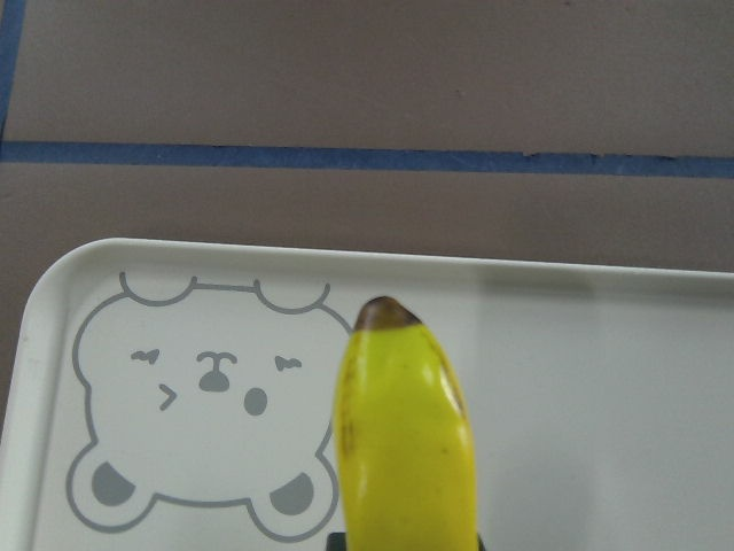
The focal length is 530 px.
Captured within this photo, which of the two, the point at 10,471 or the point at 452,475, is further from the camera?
the point at 10,471

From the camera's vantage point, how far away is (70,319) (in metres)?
0.214

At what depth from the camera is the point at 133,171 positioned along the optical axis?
9.09 inches

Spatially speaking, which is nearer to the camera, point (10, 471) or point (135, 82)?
point (10, 471)

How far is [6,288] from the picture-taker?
0.721 feet

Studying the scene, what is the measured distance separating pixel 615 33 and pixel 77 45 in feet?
0.816

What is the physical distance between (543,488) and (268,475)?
105mm

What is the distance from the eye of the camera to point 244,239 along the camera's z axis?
22.5 cm

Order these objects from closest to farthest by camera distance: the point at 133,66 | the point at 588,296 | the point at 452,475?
the point at 452,475, the point at 588,296, the point at 133,66

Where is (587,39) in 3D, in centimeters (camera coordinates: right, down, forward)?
(10.2, -11.1, 24.8)

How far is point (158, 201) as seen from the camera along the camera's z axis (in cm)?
22.8

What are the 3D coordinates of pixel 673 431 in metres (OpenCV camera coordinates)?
(0.121, 0.060, 0.211)

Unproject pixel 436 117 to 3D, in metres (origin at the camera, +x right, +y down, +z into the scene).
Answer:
(0.031, -0.072, 0.238)

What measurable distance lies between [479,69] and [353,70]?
0.058m

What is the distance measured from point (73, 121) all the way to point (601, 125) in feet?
0.769

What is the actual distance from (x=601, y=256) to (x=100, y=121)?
22.6 cm

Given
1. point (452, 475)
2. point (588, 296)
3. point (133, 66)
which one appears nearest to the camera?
point (452, 475)

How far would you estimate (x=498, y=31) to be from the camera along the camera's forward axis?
0.248m

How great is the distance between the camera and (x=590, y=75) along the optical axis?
24.4cm

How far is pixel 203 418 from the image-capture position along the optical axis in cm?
20.8

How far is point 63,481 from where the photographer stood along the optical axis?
202 millimetres

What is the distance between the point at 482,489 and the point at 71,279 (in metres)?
0.182

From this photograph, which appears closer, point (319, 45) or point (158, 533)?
point (158, 533)
